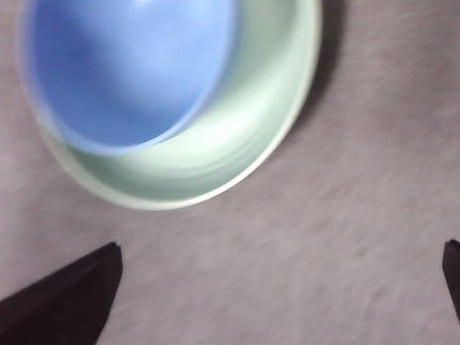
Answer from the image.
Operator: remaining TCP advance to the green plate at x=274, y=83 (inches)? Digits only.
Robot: 6.1
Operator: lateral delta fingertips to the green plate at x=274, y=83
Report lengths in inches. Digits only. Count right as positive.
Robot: -0.2
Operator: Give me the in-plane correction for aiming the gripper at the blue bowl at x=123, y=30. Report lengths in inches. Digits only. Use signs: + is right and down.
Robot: (-4.2, -1.6)
